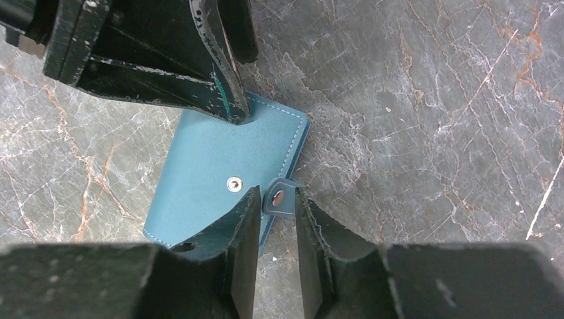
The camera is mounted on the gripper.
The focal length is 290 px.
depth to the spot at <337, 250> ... 71 millimetres.
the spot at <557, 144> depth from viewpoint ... 196 millimetres.
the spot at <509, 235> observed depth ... 203 millimetres.
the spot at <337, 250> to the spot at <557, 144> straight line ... 218 millimetres.
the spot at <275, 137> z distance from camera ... 163 millimetres.
